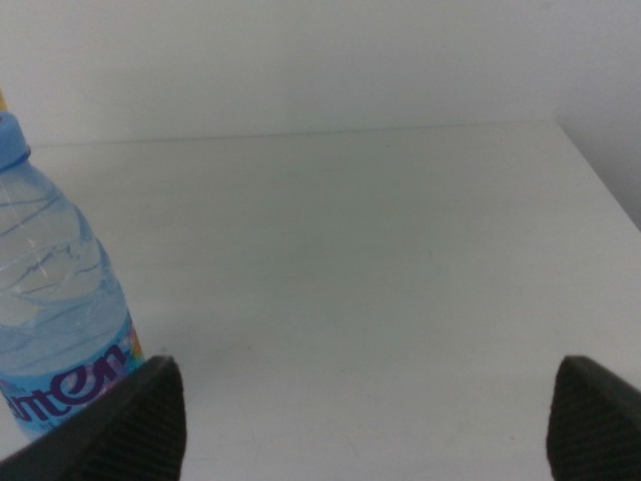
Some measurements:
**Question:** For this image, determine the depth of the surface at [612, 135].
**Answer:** 24.3 inches

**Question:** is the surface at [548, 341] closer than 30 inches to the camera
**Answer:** yep

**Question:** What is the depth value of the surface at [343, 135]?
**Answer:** 24.4 inches

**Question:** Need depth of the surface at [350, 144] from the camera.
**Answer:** 23.6 inches

